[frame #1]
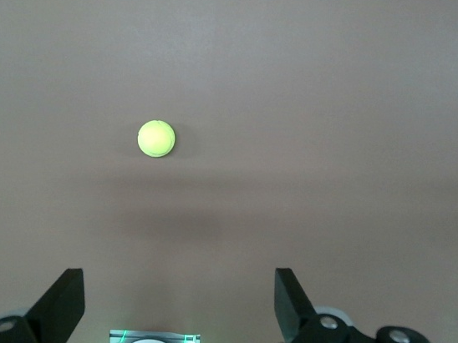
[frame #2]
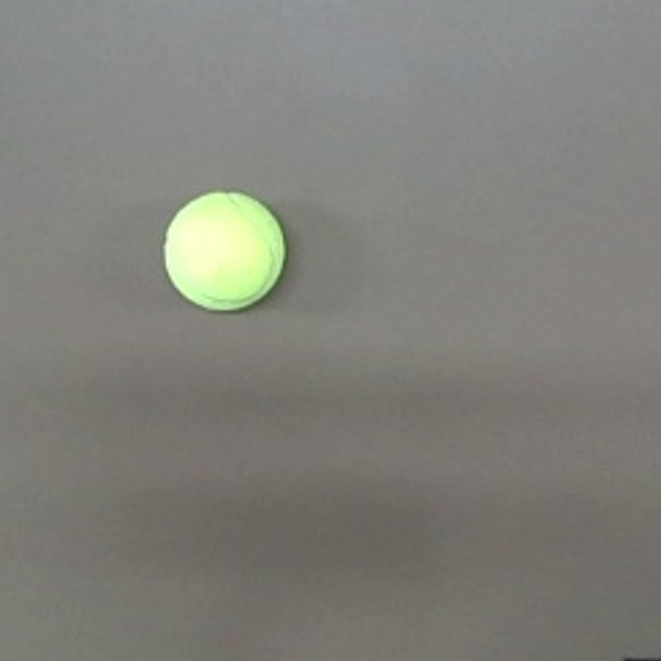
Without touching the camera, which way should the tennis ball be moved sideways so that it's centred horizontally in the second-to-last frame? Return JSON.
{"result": "right"}
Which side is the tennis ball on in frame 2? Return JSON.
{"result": "left"}
